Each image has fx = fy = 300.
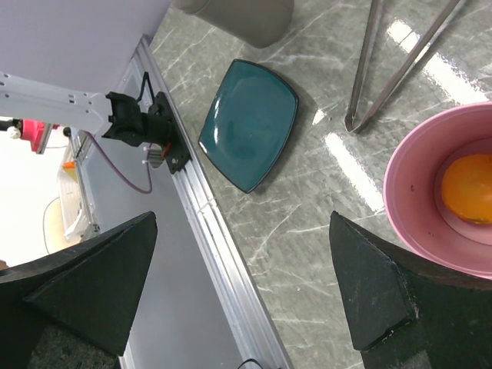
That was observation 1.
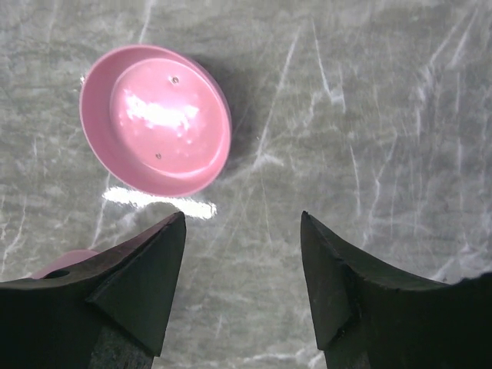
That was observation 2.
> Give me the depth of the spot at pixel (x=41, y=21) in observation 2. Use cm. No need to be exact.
24 cm
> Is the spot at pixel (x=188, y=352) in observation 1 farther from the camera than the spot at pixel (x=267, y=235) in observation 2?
Yes
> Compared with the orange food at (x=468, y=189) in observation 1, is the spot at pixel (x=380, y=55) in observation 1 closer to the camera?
No
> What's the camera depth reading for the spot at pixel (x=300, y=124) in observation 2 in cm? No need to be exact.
23 cm
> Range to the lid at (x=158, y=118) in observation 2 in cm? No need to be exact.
23 cm
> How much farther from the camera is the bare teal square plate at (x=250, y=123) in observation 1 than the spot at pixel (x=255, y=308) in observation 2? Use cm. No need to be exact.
22 cm
